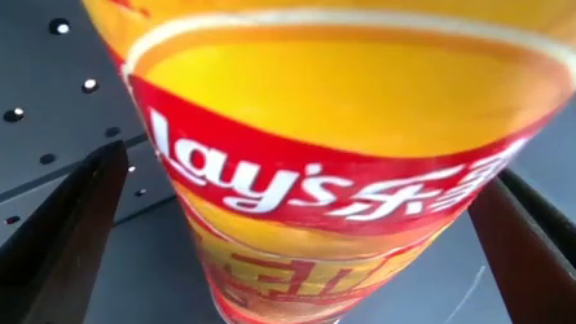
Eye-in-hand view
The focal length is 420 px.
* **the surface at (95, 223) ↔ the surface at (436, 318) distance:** 0.139 m
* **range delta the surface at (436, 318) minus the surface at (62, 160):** 0.027 m
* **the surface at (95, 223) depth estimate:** 0.099 m
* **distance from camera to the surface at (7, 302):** 0.070 m
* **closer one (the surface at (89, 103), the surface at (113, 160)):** the surface at (113, 160)
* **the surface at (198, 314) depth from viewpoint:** 0.176 m
